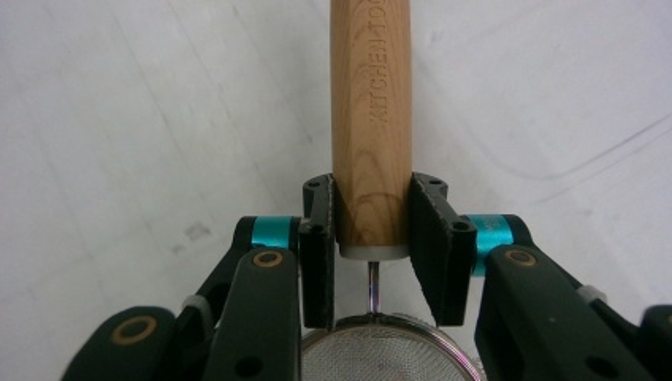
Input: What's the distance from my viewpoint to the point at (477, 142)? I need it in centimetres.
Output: 13.8 centimetres
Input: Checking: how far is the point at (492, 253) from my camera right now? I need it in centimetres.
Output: 7.0 centimetres
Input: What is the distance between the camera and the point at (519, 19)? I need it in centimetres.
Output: 14.8 centimetres
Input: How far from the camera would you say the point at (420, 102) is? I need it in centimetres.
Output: 14.1 centimetres
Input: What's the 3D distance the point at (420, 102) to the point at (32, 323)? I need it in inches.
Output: 6.7 inches
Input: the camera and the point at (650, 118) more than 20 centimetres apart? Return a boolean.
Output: false
